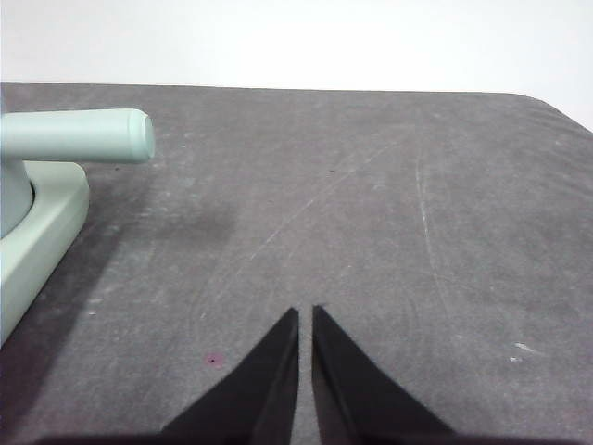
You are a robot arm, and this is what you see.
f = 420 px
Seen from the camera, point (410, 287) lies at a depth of 305 mm.
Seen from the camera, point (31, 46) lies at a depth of 631 mm.
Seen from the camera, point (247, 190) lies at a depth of 409 mm.
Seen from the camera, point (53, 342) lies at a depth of 251 mm.
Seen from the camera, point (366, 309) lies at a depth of 286 mm.
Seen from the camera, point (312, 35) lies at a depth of 641 mm.
